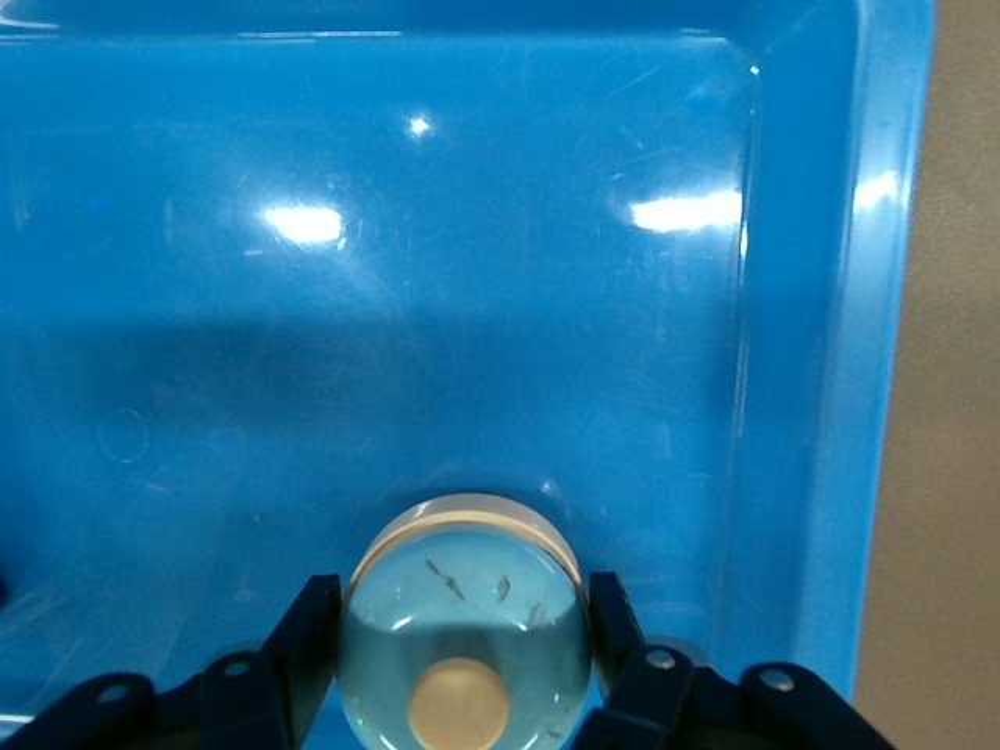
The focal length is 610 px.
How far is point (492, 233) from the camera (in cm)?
15.7
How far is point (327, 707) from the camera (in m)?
0.183
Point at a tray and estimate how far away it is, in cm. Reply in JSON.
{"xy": [469, 280], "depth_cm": 16.0}
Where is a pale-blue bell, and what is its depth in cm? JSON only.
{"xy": [466, 617], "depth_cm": 12.1}
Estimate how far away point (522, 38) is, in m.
0.149
